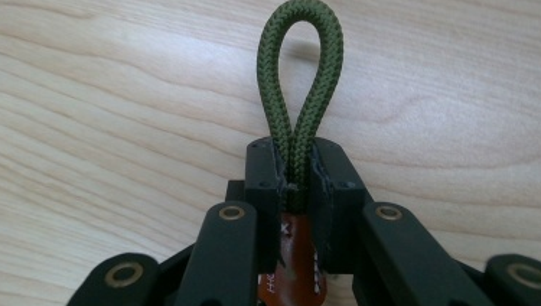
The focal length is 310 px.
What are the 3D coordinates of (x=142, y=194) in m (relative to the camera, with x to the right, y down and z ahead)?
(-0.051, 0.016, 0.125)

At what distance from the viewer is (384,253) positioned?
6.1cm

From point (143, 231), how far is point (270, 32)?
3.60 inches

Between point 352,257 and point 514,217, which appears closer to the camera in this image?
point 352,257

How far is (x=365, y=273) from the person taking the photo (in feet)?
0.243

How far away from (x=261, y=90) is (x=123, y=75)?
7.0cm

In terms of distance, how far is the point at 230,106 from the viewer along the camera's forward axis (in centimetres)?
12.1

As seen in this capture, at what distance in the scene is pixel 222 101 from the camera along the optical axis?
0.397 feet

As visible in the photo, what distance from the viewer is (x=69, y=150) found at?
12.9 cm

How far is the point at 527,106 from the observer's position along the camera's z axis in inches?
4.24

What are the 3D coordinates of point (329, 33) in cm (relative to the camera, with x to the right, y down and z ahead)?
(1.5, -3.1, 8.1)

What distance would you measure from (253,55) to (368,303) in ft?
0.298

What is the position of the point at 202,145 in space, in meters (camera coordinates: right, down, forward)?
(-0.026, -0.003, 0.122)

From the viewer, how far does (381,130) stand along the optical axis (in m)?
0.114

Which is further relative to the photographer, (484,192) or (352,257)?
(484,192)

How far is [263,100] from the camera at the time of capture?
90mm

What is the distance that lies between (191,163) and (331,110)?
2.26 inches

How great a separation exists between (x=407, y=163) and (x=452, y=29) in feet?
0.165

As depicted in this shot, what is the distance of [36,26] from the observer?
0.429ft

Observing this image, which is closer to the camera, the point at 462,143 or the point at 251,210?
the point at 251,210

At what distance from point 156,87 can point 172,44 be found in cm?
1.8
